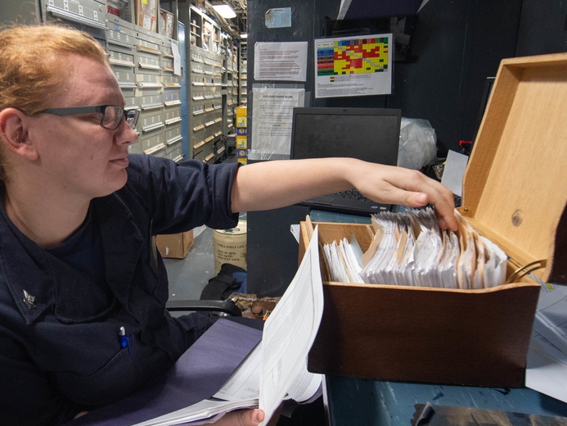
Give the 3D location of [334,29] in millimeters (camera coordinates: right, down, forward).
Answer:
(241, -892, 1982)

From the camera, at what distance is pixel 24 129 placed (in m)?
0.67

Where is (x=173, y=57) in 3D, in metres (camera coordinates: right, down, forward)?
(-1.15, -1.60, 4.08)

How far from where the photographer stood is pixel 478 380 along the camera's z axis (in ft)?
2.06

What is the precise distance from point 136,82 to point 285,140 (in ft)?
5.48

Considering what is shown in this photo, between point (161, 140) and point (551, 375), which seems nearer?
point (551, 375)

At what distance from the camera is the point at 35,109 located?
2.17ft

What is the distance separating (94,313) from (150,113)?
3.09 m

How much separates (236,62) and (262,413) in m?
8.39

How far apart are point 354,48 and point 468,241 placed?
1.55 metres

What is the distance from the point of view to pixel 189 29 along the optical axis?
4880 millimetres

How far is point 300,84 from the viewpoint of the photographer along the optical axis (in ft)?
6.97

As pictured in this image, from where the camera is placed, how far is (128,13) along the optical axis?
10.2 feet

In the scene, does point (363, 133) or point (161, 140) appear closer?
point (363, 133)

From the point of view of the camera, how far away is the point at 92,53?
74 cm

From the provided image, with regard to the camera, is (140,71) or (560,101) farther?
(140,71)

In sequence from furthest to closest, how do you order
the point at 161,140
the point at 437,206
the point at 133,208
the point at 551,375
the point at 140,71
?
the point at 161,140, the point at 140,71, the point at 133,208, the point at 437,206, the point at 551,375

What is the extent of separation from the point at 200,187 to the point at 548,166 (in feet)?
2.35

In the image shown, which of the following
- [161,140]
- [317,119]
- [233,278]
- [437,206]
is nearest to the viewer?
[437,206]

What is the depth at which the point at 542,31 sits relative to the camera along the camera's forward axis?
1.72m

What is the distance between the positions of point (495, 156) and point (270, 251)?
170cm

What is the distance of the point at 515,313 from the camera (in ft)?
1.92

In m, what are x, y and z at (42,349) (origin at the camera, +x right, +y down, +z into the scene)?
(-0.43, 0.24, 0.68)
